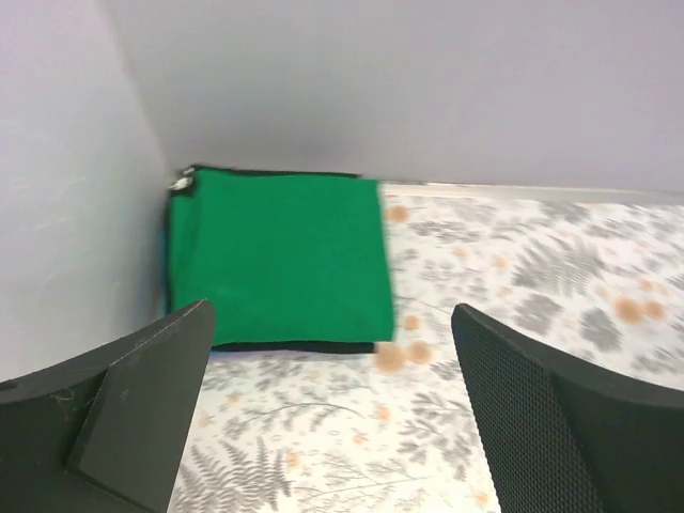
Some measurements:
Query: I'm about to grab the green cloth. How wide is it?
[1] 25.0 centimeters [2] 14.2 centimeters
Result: [1]
